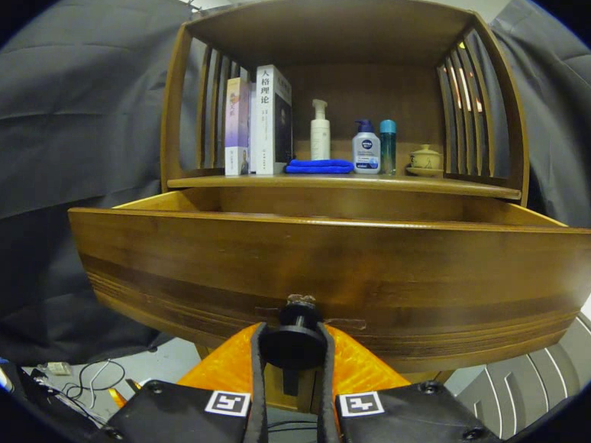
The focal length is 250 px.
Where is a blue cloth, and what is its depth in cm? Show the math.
Location: (324, 166)
Opposite edges: (286, 166), (353, 166)
Span in the image = 353 - 286 = 67 px
Actual span ≈ 13.5 cm
Distance from the camera = focal length * actual span / span in the image = 250 * 13.5 / 67 = 50.4 cm
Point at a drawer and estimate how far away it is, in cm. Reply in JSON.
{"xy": [449, 276], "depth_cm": 14.6}
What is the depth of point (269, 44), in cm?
43.6
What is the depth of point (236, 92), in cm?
42.7
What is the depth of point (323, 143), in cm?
52.6
